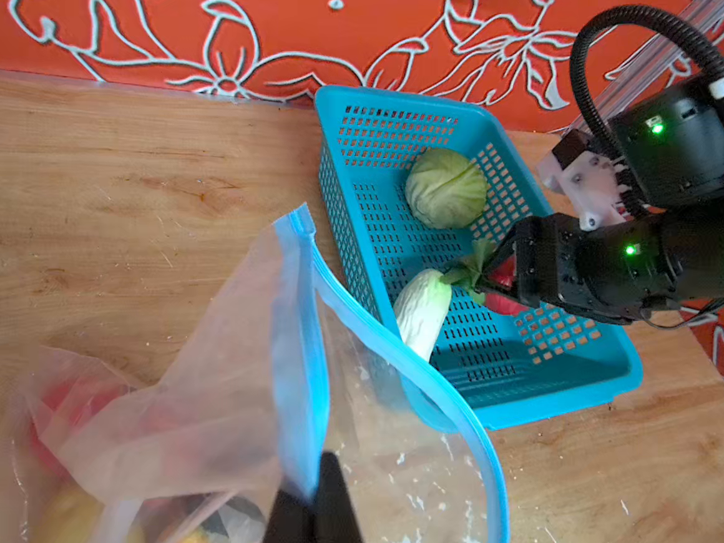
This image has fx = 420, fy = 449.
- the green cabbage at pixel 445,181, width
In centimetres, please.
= 9.8
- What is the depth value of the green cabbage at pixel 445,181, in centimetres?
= 49.9
